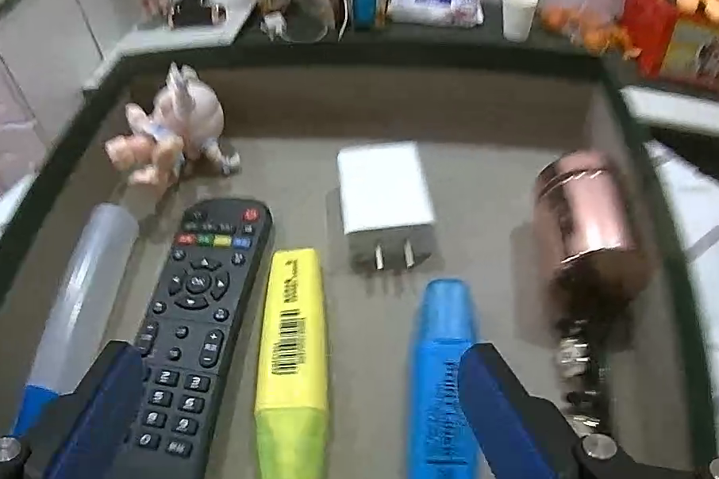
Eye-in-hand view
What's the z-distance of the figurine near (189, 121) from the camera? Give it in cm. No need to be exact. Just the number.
25
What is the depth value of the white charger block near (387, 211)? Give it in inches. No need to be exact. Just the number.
8
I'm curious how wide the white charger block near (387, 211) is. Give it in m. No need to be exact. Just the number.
0.04
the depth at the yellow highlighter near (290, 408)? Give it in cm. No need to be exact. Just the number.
16
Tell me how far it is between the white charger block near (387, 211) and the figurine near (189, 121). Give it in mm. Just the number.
114
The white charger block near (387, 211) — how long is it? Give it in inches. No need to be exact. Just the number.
2
